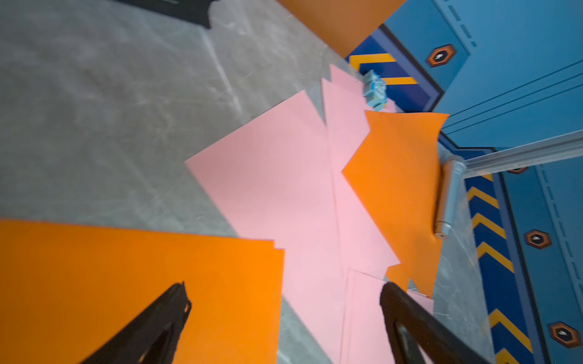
The object referred to as the small blue toy is roughly seventy-eight millimetres long.
From the lens, the bright orange paper seen at (391, 171) is about four hundred four millimetres away.
